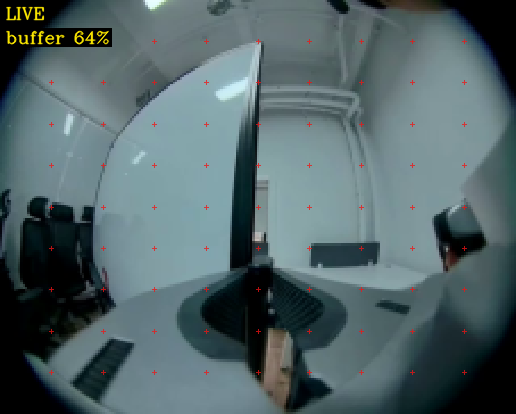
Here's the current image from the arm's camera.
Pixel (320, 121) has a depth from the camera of one hundred forty-five centimetres.
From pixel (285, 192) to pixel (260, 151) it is sixty-five centimetres.
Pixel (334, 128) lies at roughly one hundred forty centimetres from the camera.
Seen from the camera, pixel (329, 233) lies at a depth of one hundred twenty-three centimetres.
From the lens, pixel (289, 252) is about one hundred twenty-seven centimetres away.
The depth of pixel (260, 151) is one hundred fifty-two centimetres.
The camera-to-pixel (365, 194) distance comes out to one hundred twenty-one centimetres.
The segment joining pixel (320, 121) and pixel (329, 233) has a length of one hundred fifty-six centimetres.
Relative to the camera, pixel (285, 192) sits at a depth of one hundred thirty-eight centimetres.
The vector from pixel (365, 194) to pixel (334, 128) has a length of one hundred one centimetres.
